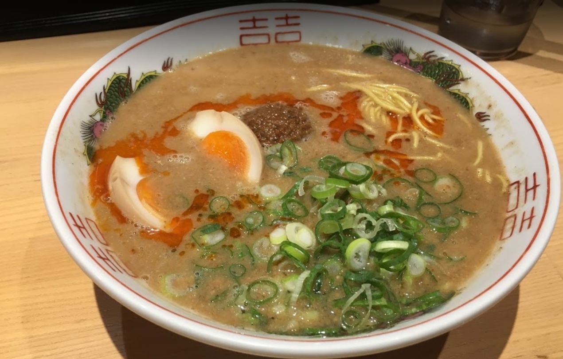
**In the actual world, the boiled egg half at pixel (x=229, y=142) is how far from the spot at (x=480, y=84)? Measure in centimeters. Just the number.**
12.1

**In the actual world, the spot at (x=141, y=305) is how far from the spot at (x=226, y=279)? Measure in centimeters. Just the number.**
4.1

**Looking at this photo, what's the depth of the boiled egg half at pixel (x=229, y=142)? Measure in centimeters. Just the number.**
29.6

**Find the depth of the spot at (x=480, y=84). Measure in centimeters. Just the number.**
31.7

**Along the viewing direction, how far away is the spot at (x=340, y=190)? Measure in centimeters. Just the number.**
27.3

